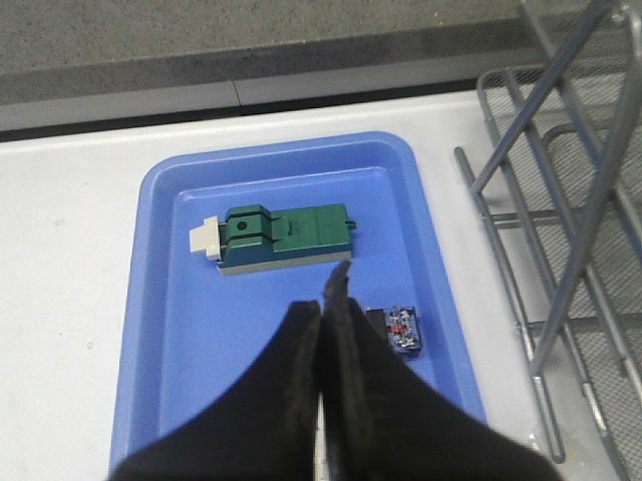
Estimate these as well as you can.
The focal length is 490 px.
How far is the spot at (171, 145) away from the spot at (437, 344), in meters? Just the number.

0.340

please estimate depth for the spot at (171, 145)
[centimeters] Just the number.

52.9

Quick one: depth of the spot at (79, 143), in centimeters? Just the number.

54.2

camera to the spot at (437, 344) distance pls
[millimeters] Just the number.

381

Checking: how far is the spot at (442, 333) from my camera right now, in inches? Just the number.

14.7

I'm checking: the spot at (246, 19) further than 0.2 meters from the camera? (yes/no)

Yes.

